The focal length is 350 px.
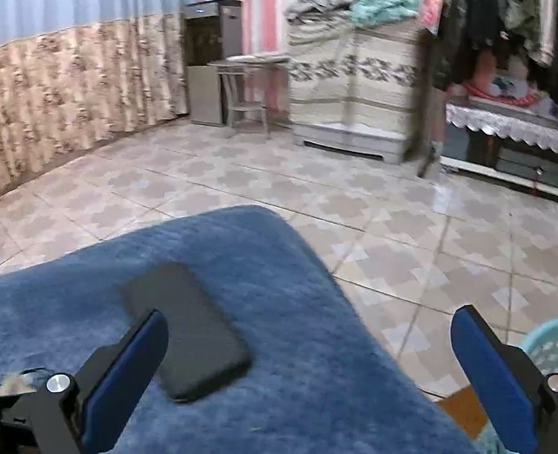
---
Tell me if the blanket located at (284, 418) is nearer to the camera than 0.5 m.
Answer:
yes
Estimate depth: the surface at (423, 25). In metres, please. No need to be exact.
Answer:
1.4 m
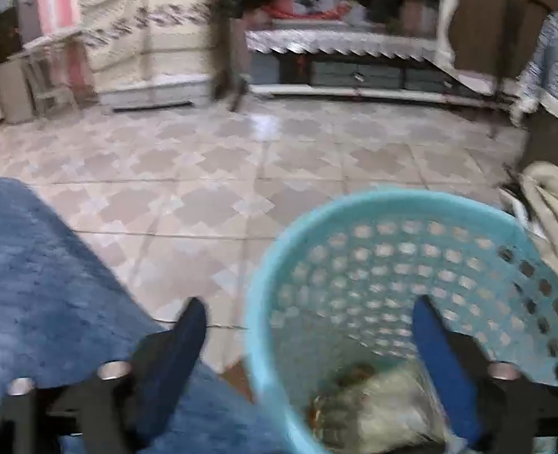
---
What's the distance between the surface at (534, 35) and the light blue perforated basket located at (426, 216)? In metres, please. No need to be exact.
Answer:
1.8 m
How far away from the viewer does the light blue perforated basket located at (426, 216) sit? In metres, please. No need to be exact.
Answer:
0.3 m
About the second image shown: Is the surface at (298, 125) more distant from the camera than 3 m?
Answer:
no
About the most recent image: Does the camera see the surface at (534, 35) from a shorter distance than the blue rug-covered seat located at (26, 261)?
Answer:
no
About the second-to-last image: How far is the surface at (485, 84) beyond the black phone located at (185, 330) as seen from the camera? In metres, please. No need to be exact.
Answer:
1.5 m
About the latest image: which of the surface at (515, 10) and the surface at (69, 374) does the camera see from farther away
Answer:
the surface at (515, 10)
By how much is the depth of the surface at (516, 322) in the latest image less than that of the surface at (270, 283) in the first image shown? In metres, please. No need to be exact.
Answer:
0.1 m
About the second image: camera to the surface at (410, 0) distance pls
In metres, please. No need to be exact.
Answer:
1.7 m
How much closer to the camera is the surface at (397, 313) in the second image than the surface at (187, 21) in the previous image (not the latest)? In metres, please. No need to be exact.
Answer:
2.1 m
